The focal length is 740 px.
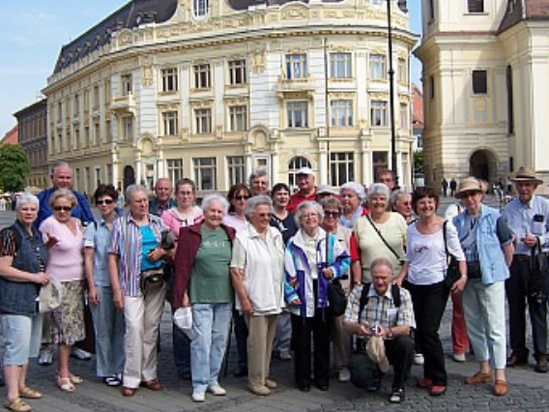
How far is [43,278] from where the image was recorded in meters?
6.54

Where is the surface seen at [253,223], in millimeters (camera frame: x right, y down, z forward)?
(-194, 166, 6868)

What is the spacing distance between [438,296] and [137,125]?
170 ft

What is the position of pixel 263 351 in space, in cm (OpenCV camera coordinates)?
(-10, 134, 687)

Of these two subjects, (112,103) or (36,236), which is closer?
(36,236)

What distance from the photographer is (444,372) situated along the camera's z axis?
6.73 metres

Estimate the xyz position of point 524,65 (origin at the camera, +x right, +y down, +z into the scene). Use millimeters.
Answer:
(16935, -9540, 50230)

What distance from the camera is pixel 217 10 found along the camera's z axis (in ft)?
173

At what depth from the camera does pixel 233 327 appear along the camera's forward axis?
9.26m

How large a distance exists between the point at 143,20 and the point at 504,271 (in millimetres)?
52762

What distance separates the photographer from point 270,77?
5149cm

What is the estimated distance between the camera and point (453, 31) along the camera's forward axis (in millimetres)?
53273

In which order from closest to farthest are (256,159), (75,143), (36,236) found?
1. (36,236)
2. (256,159)
3. (75,143)

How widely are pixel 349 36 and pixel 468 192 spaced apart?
4467 cm

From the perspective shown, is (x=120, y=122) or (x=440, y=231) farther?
(x=120, y=122)

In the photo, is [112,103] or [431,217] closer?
[431,217]

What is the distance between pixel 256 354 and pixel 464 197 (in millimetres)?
2445

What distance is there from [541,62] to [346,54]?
42.7 feet

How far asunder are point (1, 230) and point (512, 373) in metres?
5.10

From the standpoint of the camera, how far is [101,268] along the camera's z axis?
704cm

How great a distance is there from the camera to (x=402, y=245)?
7.08 metres

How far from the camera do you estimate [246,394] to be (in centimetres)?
691

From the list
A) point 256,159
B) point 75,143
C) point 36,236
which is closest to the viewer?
point 36,236
